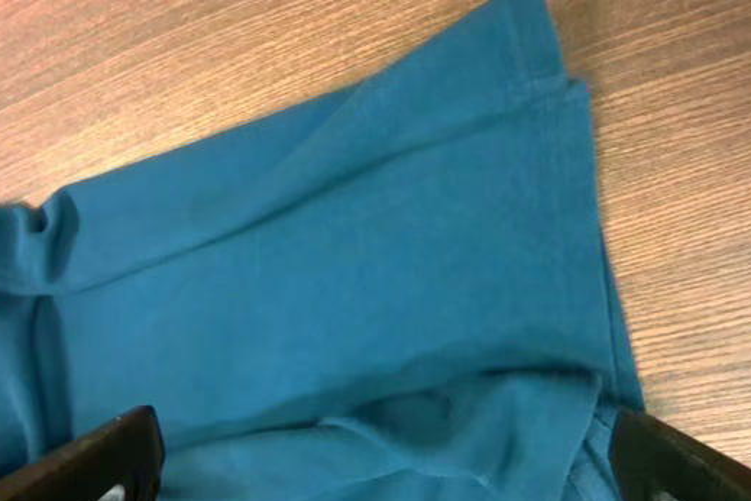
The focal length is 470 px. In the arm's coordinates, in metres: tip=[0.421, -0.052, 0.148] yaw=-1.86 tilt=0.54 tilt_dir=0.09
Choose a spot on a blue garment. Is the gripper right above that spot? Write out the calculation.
Blue garment: pixel (324, 281)
Spot straight below the gripper: (461, 345)
Offset right in the picture ≈ -0.078 m
Offset up in the picture ≈ 0.033 m
Picture right, in the arm's axes = (cos(yaw), sin(yaw)) = (cos(-1.86), sin(-1.86)) = (-0.285, -0.958)
Picture up, in the arm's axes = (-sin(yaw), cos(yaw)) = (0.958, -0.285)
Move = offset right × picture right + offset up × picture up = -0.078 × (-0.285, -0.958) + 0.033 × (0.958, -0.285) = (0.054, 0.065) m
New position = tip + move = (0.421, -0.052) + (0.054, 0.065) = (0.475, 0.013) m
Distance to move = √(0.054² + 0.065²) = 0.085 m
Lined up (within 0.02 m)? 0.085 ≥ 0.02, so no
